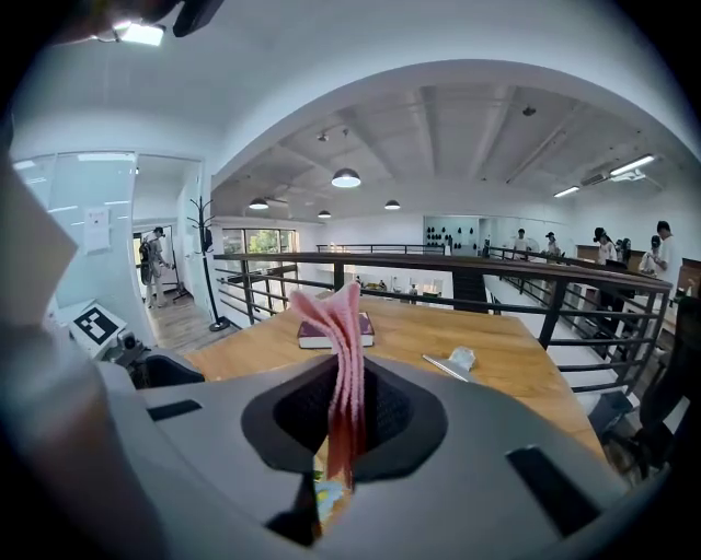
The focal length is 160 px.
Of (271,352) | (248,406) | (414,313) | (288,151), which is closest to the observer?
(248,406)

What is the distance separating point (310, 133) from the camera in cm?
281.2

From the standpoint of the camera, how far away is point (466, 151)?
10.570ft

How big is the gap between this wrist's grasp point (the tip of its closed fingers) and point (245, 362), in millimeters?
418

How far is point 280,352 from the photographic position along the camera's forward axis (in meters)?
0.420

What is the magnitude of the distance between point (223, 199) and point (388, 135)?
4599 mm

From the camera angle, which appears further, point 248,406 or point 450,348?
point 450,348

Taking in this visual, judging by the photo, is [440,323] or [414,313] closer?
[440,323]

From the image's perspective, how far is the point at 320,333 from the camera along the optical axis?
44.8 centimetres

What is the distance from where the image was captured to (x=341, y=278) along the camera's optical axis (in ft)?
3.526

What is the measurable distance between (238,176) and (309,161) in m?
2.079

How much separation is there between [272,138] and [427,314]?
1853 mm

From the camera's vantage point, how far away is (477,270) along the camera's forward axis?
0.667 m

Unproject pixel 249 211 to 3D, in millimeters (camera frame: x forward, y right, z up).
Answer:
(4448, -3140, 1921)

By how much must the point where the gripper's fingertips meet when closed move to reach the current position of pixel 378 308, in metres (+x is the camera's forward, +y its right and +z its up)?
(0.610, 0.125, -0.101)

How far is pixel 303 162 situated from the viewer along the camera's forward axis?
375.0cm

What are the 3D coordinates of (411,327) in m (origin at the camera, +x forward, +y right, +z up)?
(0.550, 0.209, -0.188)

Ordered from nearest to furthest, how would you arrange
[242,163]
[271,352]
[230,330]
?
[271,352] < [242,163] < [230,330]

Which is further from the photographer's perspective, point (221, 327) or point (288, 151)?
point (288, 151)

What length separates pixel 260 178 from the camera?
4.130 metres

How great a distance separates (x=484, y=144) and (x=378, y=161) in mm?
2784

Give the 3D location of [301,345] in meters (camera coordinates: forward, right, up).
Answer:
(0.436, -0.140, -0.200)

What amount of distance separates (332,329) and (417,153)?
5.197 meters

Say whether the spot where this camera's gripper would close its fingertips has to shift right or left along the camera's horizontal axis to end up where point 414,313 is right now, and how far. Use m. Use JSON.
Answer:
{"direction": "right", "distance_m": 0.270}

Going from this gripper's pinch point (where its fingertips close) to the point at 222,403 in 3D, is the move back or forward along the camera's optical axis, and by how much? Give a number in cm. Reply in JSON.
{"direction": "back", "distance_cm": 6.5}

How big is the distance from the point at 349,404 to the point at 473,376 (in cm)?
39.3

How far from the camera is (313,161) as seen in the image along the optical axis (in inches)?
146.90
